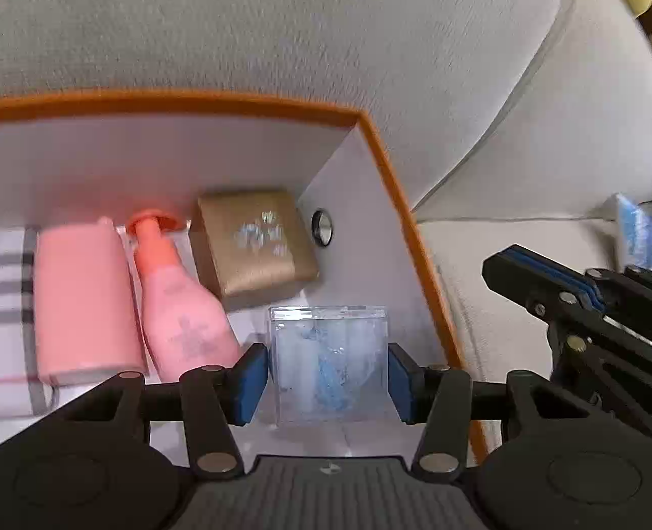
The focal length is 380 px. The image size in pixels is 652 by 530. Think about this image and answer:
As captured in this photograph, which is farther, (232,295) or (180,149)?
(232,295)

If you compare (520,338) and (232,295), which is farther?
(520,338)

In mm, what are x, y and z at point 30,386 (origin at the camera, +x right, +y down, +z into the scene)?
(-147, 62, 138)

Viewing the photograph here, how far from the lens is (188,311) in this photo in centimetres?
17.4

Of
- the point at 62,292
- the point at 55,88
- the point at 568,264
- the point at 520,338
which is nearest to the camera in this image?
the point at 55,88

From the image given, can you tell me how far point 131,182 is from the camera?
6.59 inches

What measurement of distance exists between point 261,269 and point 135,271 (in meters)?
0.072

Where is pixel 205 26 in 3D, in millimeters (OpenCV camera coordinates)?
(-49, -96, 126)

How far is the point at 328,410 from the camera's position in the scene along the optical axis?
0.130m

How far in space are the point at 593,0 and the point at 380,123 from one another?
0.215 metres

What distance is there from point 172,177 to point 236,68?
2.46 inches

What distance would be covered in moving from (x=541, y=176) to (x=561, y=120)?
0.284 feet

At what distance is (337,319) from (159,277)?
3.97 inches

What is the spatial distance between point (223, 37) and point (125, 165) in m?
0.074

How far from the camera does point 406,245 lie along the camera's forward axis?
16.8 cm

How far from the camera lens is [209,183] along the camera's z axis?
0.626ft

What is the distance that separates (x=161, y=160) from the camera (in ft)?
0.528

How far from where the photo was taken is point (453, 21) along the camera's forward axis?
0.167 meters

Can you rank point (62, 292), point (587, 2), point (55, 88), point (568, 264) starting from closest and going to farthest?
point (55, 88) < point (62, 292) < point (587, 2) < point (568, 264)

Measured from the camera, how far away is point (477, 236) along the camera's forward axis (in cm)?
38.8

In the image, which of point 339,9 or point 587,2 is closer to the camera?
point 339,9

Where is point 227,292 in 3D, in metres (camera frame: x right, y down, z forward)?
(-0.050, 0.014, 0.186)

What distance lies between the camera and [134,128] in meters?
0.136
